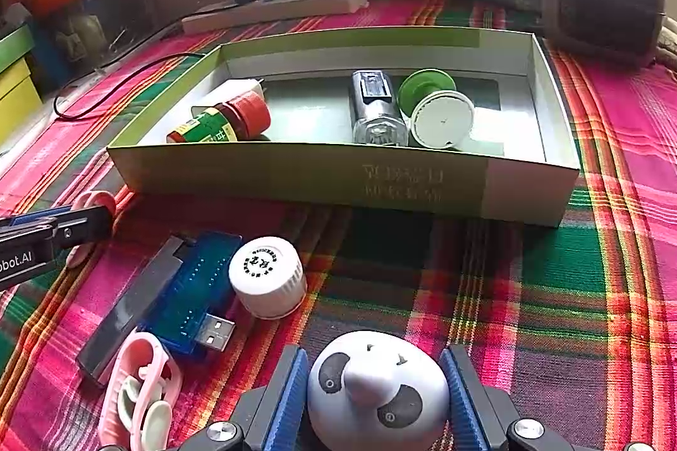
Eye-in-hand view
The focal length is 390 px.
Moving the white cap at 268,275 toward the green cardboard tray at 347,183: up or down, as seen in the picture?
up
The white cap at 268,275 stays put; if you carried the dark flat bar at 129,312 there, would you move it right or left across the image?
right
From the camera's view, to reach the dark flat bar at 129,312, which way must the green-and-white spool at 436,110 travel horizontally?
left
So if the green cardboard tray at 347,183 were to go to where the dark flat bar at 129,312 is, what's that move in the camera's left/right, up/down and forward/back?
left 9.2 cm, then down 5.6 cm, then back 2.6 cm
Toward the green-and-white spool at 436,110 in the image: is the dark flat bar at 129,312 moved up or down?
up
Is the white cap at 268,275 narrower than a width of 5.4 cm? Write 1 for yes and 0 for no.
1
